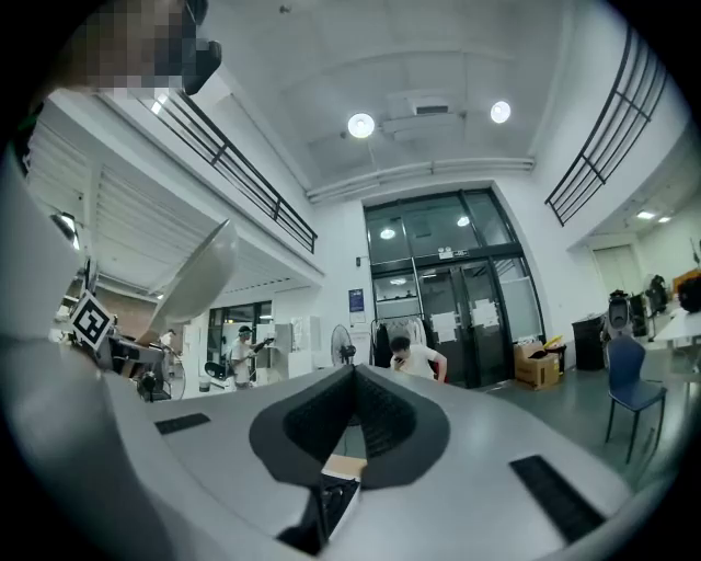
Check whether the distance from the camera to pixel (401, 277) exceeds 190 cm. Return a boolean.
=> True
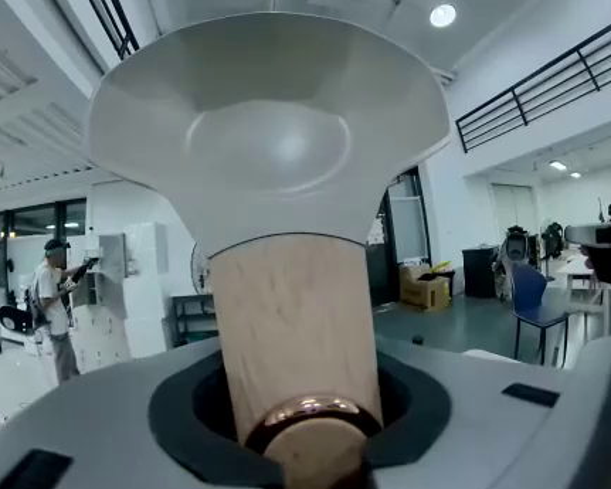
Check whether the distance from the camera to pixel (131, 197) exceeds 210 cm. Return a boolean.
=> True
